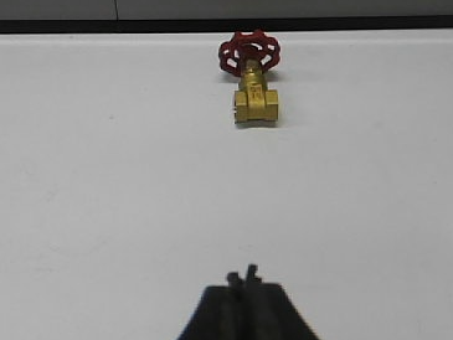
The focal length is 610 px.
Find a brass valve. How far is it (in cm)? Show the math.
Position in the image: (251, 52)
Edge pixels: (249, 32), (249, 122)
Size in pixels = 122 − 32 = 90 px
Actual size ≈ 7.5 cm
Depth = focal length × actual size ÷ size in pixels = 610 × 7.5 ÷ 90 = 50.8 cm
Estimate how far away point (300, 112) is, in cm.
49.9
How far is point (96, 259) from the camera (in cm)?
39.1
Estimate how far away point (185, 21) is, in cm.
57.8
